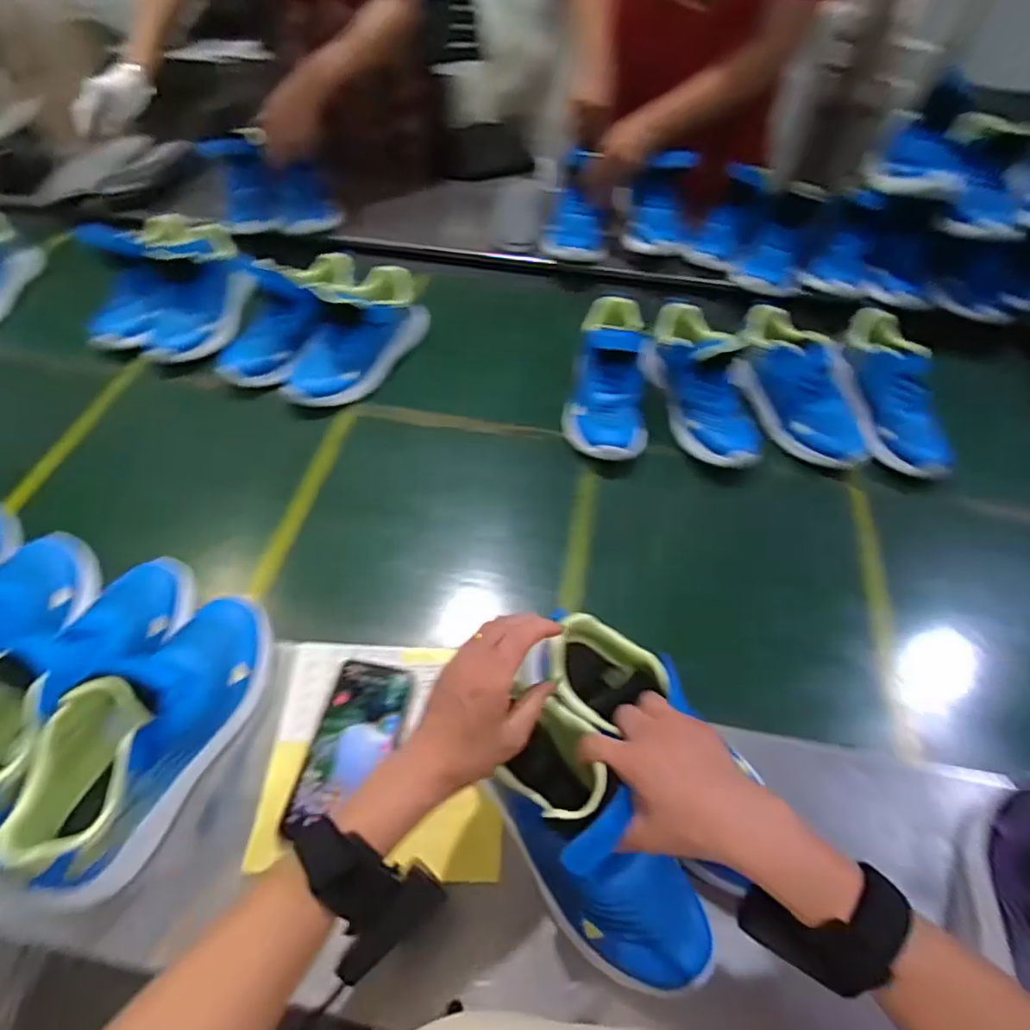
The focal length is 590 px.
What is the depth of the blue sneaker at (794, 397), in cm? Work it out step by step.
Edges: (766, 303), (818, 467)
Real size across the view ≈ 22.4 cm
Size in the image = √((818 − 766)² + (467 − 303)²) = 172 px
Depth = focal length × real size / size in the image = 590 × 22.4 / 172 = 76.8 cm
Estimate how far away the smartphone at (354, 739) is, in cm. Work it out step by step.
Edges: (365, 661), (291, 841)
Real size across the view ≈ 17.6 cm
Size in the image = √((365 − 291)² + (841 − 661)²) = 195 px
Depth = focal length × real size / size in the image = 590 × 17.6 / 195 = 53.3 cm
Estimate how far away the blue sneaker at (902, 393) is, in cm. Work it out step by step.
Edges: (873, 307), (910, 477)
Real size across the view ≈ 22.2 cm
Size in the image = √((910 − 873)² + (477 − 307)²) = 174 px
Depth = focal length × real size / size in the image = 590 × 22.2 / 174 = 75.3 cm
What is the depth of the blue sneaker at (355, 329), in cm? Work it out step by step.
Edges: (408, 271), (291, 403)
Real size across the view ≈ 25.2 cm
Size in the image = √((408 − 291)² + (403 − 271)²) = 176 px
Depth = focal length × real size / size in the image = 590 × 25.2 / 176 = 84.5 cm
